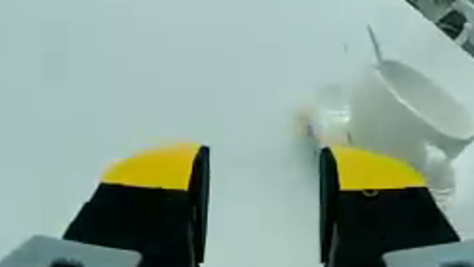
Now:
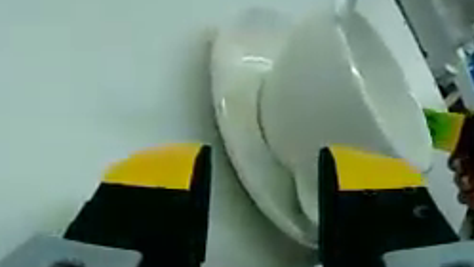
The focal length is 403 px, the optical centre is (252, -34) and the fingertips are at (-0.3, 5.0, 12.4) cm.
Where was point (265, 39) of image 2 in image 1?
[337, 101]
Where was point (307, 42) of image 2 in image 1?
[363, 93]
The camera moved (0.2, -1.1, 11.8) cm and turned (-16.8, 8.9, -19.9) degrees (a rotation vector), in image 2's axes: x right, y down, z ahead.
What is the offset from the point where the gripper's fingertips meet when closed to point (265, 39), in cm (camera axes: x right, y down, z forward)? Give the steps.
In image 1: (337, 101)
Lens distortion: too large to triangulate
Depth: about 24.5 cm
Right of the camera = (x - centre x) * depth / focal length = (265 - 252) * 24.5 / 403 = 0.8 cm
Down from the camera = (y - centre y) * depth / focal length = (39 - (-34)) * 24.5 / 403 = 4.4 cm
From the fingertips = (right, down, depth) - fingertips = (0.8, 4.4, 24.5) - (-0.3, 5.0, 12.4) = (1.1, -0.6, 12.1) cm
Is that point where the fingertips would close? no
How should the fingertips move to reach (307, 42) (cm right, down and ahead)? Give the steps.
In image 1: (363, 93)
Lens distortion: too large to triangulate
Depth: about 17.0 cm
Right of the camera = (x - centre x) * depth / focal length = (307 - 252) * 17.0 / 403 = 2.3 cm
Down from the camera = (y - centre y) * depth / focal length = (42 - (-34)) * 17.0 / 403 = 3.2 cm
From the fingertips = (right, down, depth) - fingertips = (2.3, 3.2, 17.0) - (-0.3, 5.0, 12.4) = (2.6, -1.8, 4.6) cm
Is that point where the fingertips would close? no
